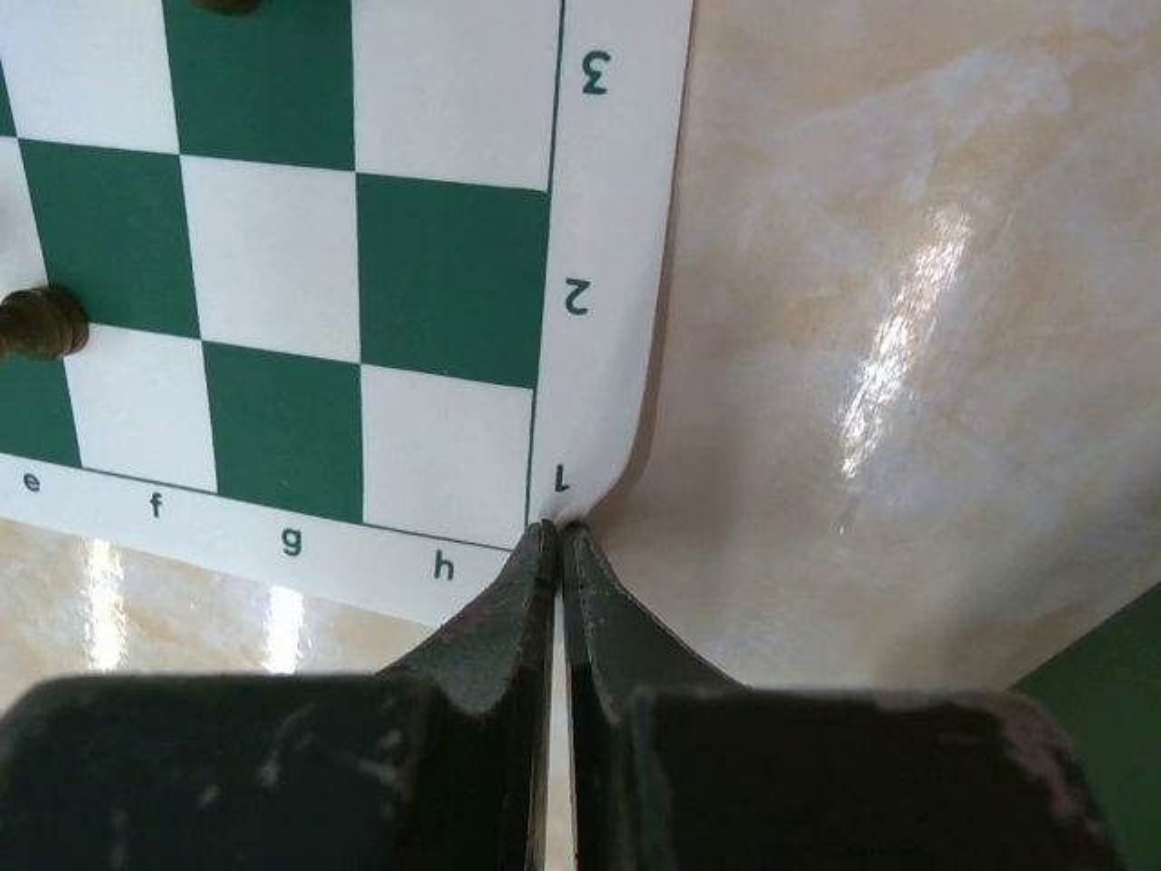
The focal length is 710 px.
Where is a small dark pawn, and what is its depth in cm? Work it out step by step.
Position in the image: (42, 318)
Edges: (42, 287), (44, 358)
Size in the image = sqrt((44 - 42)^2 + (358 - 287)^2) = 71 px
Physical size ≈ 1.5 cm
Depth = focal length * physical size / size in the image = 710 * 1.5 / 71 = 15.0 cm
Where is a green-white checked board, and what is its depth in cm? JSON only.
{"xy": [352, 234], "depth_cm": 13.6}
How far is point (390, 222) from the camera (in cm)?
13.3
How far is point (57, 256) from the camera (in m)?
0.151
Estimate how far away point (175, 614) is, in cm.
18.5
